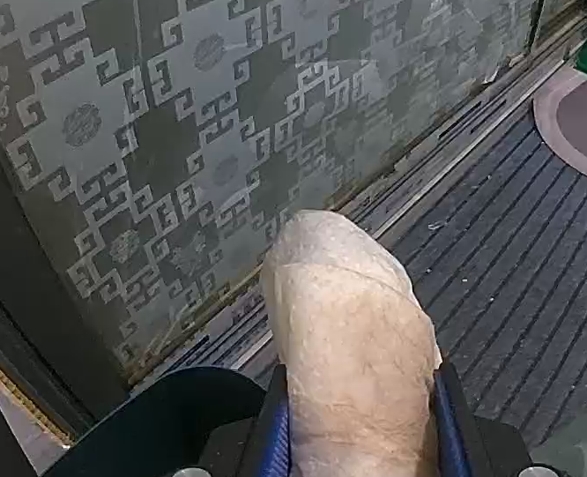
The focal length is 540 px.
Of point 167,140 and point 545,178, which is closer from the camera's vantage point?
point 167,140

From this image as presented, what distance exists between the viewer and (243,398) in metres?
0.361

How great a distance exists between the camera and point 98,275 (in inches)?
15.97

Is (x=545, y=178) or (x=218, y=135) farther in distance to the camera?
(x=545, y=178)

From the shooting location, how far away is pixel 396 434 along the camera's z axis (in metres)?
0.110

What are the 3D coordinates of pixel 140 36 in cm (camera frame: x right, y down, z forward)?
(-10.1, -12.8, 32.2)

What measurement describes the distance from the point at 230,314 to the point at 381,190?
270mm

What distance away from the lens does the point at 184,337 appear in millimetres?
540

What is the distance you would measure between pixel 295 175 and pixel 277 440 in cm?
47.0

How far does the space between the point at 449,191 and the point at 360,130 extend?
314 mm

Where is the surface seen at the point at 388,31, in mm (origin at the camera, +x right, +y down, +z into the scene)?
(96, -220, 537)

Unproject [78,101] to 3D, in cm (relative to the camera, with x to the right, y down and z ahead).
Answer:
(-13.6, -8.4, 31.3)

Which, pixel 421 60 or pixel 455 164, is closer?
pixel 421 60

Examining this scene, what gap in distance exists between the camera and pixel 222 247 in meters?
0.521

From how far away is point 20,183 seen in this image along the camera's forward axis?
0.309 m

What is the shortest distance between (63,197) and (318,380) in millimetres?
287

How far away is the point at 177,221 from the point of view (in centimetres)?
44.9

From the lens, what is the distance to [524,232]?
31.36 inches

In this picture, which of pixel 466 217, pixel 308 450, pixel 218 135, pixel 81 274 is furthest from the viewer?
pixel 466 217

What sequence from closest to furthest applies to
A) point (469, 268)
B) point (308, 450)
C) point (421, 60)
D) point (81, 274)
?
point (308, 450) → point (81, 274) → point (421, 60) → point (469, 268)

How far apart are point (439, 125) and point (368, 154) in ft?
0.582

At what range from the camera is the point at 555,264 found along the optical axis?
2.474 feet

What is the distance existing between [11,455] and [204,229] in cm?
31.5
